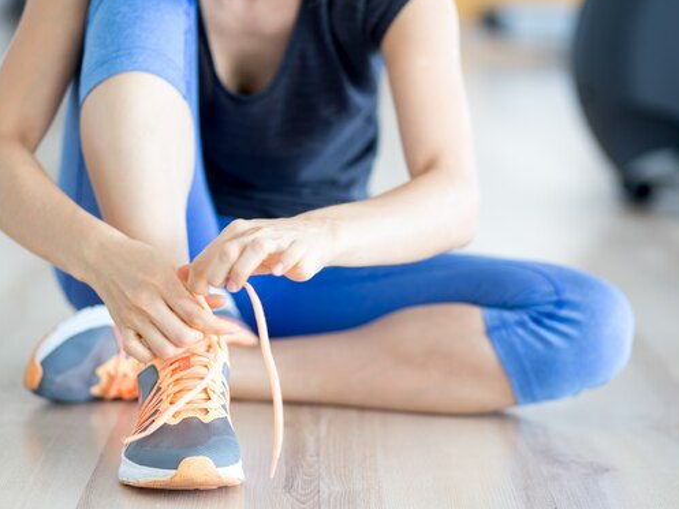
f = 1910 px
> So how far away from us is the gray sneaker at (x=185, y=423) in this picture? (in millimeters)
approximately 1634 mm
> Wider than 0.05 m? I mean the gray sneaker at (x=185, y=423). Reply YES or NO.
YES
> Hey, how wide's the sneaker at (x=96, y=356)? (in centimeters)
approximately 8.7 cm
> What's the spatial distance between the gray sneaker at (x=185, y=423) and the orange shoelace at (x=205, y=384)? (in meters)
approximately 0.039 m
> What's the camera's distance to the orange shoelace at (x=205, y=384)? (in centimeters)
approximately 164.7 cm
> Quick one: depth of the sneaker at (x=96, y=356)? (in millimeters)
approximately 1836 mm
